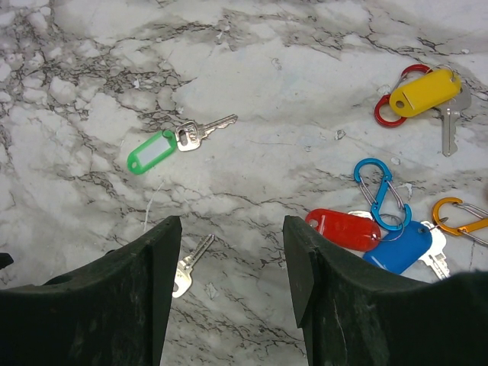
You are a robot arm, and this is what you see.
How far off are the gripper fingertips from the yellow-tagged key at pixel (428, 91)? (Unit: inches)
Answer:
6.2
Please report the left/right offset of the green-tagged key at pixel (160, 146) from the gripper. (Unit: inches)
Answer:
left by 2.4
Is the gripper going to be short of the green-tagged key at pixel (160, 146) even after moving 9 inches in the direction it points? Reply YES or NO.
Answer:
NO
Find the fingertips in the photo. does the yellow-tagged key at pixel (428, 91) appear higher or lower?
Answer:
higher
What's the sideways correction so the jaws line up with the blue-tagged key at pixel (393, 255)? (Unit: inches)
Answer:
right by 3.9
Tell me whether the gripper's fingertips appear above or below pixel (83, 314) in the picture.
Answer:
above
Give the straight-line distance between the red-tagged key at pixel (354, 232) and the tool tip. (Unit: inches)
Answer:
3.5
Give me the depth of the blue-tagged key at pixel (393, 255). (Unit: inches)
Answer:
7.3
